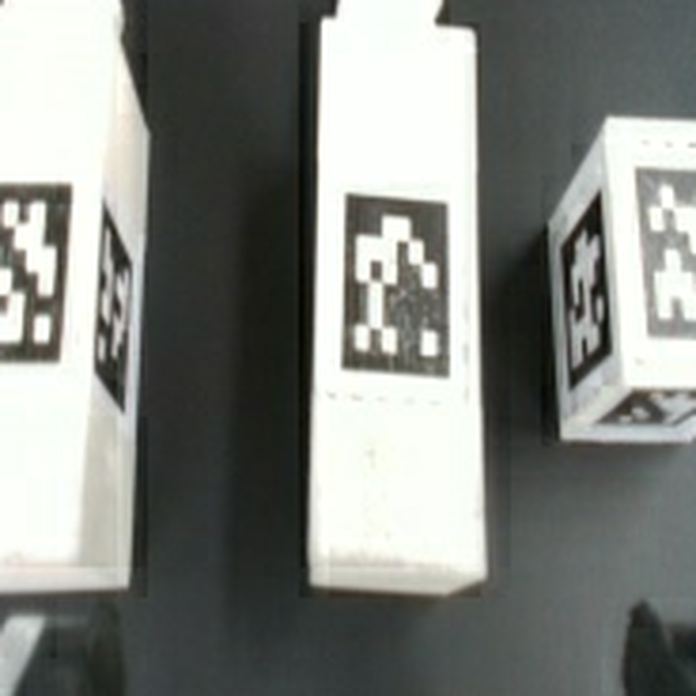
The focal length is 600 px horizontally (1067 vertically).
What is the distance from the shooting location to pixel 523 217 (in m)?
0.147

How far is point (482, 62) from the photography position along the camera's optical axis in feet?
0.505

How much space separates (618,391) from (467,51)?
0.155ft

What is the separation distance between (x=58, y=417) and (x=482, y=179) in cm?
10.0

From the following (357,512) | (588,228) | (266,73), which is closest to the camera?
(357,512)

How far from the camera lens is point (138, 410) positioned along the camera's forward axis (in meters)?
0.133

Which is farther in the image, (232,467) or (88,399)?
(232,467)

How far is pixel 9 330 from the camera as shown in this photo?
0.343ft

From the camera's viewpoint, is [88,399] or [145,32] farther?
[145,32]

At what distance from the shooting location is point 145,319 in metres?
0.137

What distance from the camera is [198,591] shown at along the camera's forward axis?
0.128m

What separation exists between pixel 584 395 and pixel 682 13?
74mm

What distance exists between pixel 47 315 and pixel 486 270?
0.313 ft

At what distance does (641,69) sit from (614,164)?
51mm

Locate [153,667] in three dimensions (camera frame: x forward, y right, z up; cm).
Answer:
(12.5, -4.1, -3.8)

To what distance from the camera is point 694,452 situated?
14.1 centimetres

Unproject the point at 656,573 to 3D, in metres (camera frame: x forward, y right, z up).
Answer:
(0.135, 0.069, -0.028)

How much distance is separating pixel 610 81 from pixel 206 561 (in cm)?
12.0

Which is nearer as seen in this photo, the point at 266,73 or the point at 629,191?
the point at 629,191

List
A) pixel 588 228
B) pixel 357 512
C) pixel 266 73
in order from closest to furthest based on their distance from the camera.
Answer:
pixel 357 512
pixel 588 228
pixel 266 73

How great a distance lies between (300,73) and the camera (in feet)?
0.492

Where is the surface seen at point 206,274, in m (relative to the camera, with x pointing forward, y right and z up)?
(0.140, -0.033, 0.010)

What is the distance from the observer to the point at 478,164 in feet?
0.489
